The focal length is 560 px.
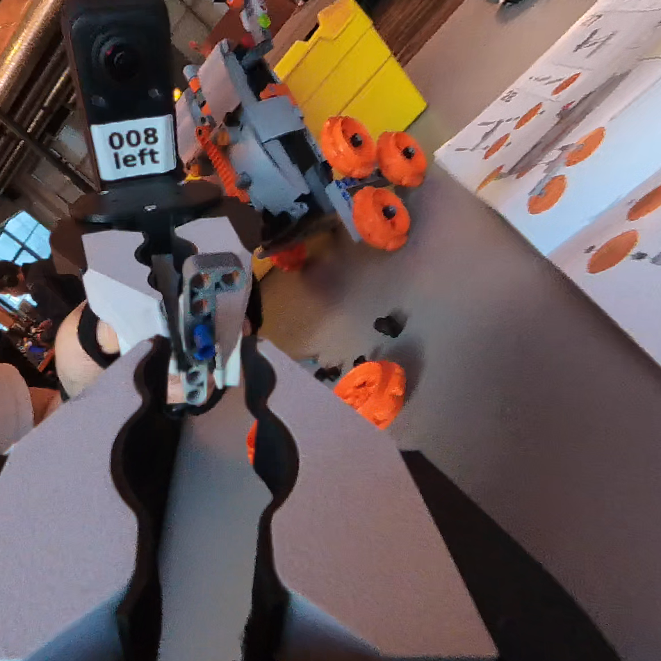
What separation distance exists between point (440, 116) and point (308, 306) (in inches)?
7.06

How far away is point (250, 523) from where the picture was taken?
0.258 meters

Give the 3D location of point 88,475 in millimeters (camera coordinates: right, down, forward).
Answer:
(-39, 23, 81)

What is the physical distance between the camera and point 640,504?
0.485ft

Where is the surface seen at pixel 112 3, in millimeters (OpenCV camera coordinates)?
(-91, -131, 228)

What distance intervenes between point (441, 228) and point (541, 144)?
0.195 ft

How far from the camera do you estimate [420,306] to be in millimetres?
286

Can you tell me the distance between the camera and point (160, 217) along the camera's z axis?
248mm

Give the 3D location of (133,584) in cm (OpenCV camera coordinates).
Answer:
(-2.5, 3.3, 6.5)

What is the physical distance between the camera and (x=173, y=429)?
412mm

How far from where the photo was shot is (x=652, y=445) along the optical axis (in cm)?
15.7

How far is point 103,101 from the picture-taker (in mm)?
249

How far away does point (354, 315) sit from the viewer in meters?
0.333

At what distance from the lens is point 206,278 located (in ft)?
0.471
